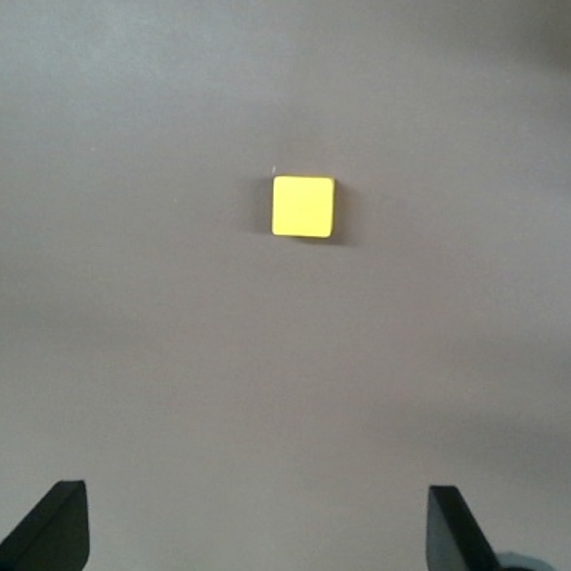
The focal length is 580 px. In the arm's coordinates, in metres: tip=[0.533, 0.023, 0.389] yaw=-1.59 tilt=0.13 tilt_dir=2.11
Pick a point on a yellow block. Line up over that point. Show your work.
Yellow block: pixel (302, 211)
Spot straight below the gripper: (329, 277)
Gap right in the image ≈ -0.019 m
Gap up in the image ≈ 0.064 m
Image right, in the arm's axes = (cos(yaw), sin(yaw)) = (cos(-1.59), sin(-1.59)) = (-0.019, -1.000)
Image up, in the arm's axes = (-sin(yaw), cos(yaw)) = (1.000, -0.019)
Move = gap right · image right + gap up · image up = -0.019 · (-0.019, -1.000) + 0.064 · (1.000, -0.019) = (0.064, 0.018) m
Target = tip + move = (0.533, 0.023) + (0.064, 0.018) = (0.597, 0.041) m
Length of the move = √(0.064² + 0.018²) = 0.066 m
Lined up before moving (within 0.02 m)? 0.066 ≥ 0.02, so no
